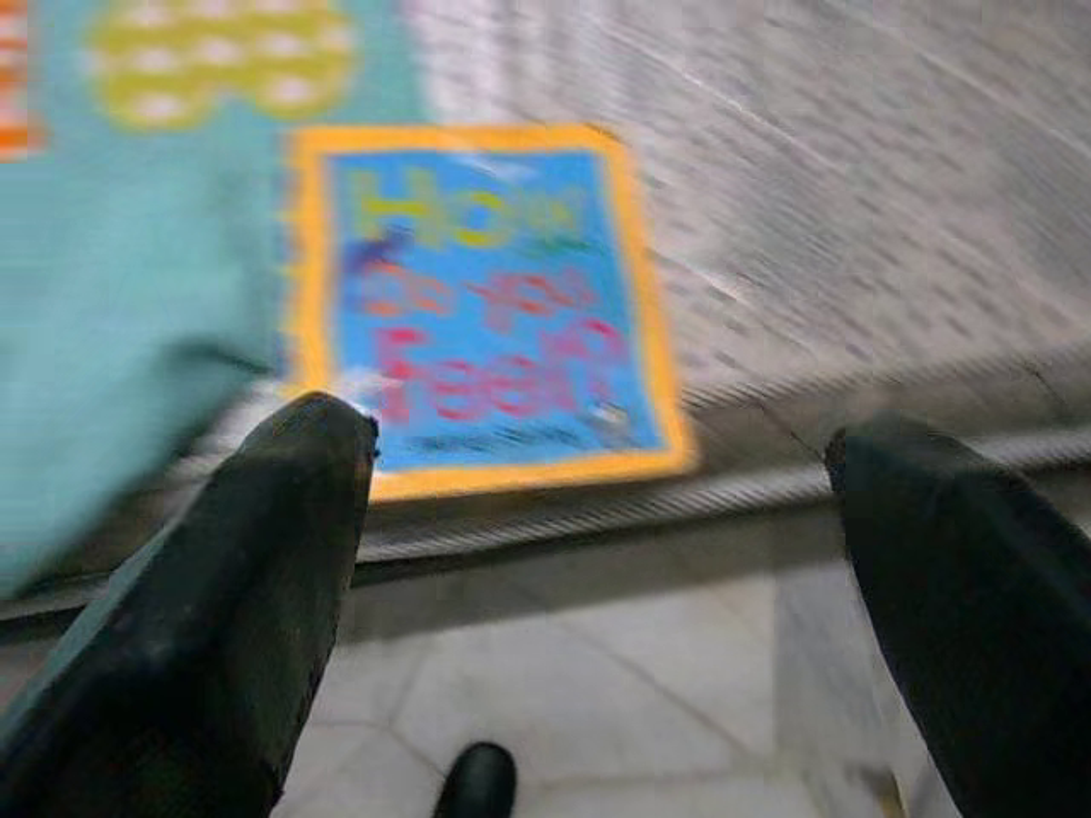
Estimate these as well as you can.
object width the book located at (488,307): 15.2 cm
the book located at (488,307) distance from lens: 29.3 cm
